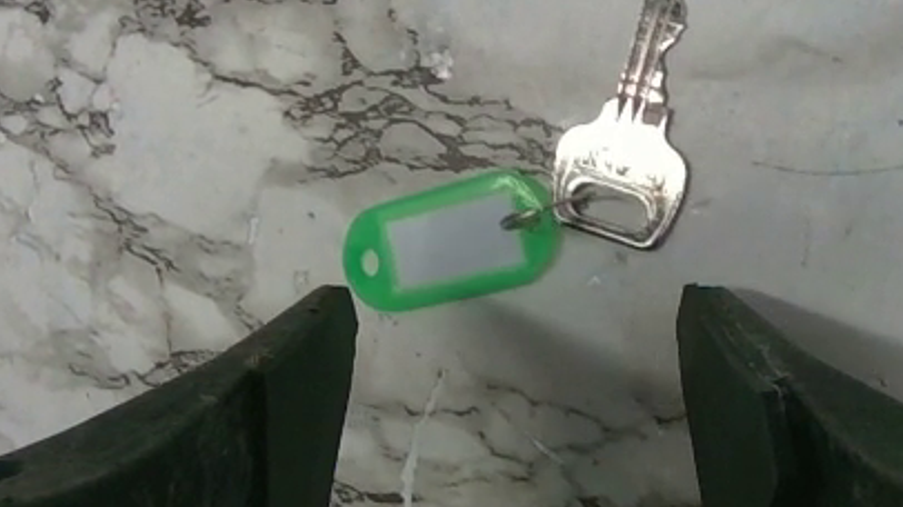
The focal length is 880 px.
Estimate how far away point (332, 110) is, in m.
0.186
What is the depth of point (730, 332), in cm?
11.9
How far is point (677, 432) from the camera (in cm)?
15.5
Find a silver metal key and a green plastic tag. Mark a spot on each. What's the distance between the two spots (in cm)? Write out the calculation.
Silver metal key: pixel (619, 156), depth ≈ 16.0 cm
Green plastic tag: pixel (430, 247), depth ≈ 17.6 cm
Gap in the image plane ≈ 4.1 cm
Depth gap = 17.6 − 16.0 = 1.6 cm
Straight-line distance = √(gap in the image plane² + depth gap²) = √(4.1² + 1.6²) = 4.4 cm
